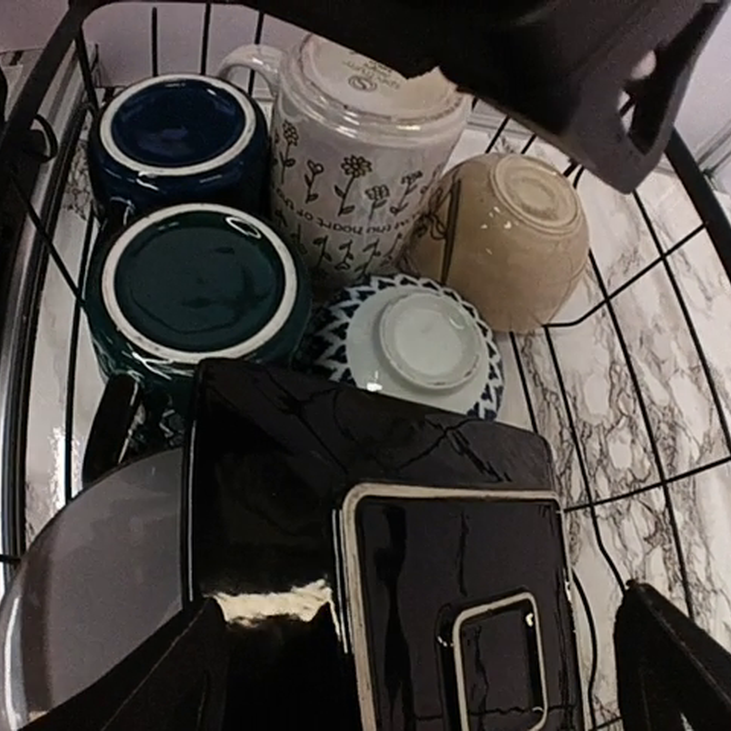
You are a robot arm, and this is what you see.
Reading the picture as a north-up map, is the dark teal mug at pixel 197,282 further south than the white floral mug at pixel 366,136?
Yes
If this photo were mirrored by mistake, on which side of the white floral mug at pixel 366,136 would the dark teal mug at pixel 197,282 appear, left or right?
Right
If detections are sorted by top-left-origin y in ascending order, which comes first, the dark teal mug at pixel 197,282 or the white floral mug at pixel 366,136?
The white floral mug
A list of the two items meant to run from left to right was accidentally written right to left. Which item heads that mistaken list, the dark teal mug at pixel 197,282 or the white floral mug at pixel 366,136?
The white floral mug
